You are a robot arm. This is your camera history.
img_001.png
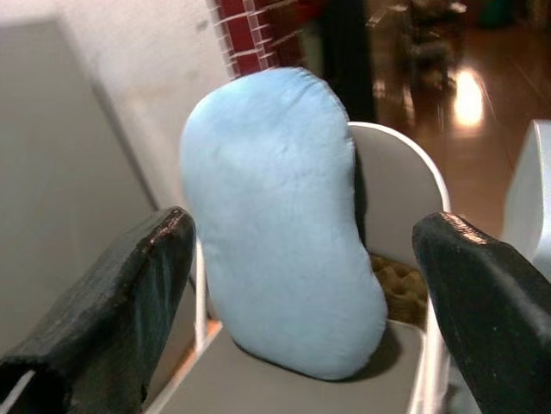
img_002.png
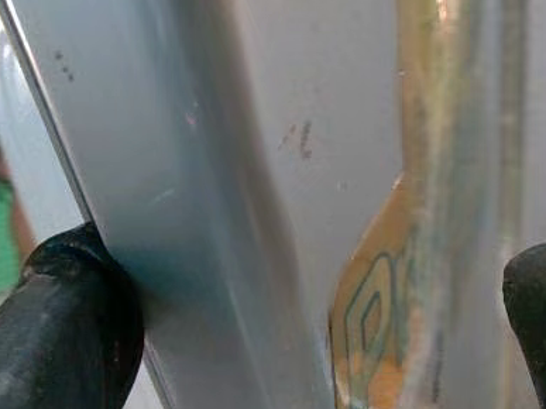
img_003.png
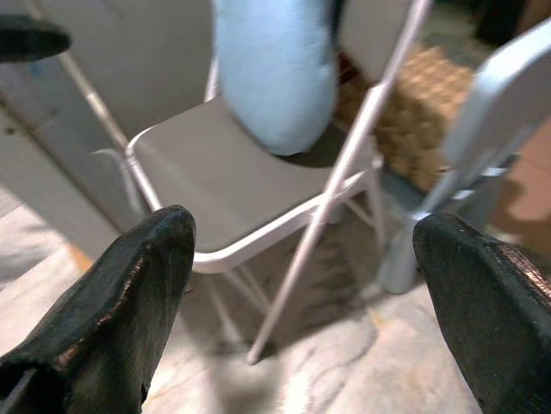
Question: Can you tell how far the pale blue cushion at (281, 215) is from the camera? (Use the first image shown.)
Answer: 0.479 m

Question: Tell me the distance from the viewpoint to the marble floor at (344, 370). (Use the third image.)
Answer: 0.755 m

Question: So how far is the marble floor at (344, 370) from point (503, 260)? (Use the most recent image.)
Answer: 0.778 m

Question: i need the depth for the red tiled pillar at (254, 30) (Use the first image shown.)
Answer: 0.517 m

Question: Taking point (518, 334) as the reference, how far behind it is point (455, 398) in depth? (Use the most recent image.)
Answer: 0.627 m

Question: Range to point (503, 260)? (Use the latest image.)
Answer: 0.069 m

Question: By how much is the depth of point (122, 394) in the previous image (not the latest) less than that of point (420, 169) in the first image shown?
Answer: 0.372 m

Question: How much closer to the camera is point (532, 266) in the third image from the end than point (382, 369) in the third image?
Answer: 0.674 m

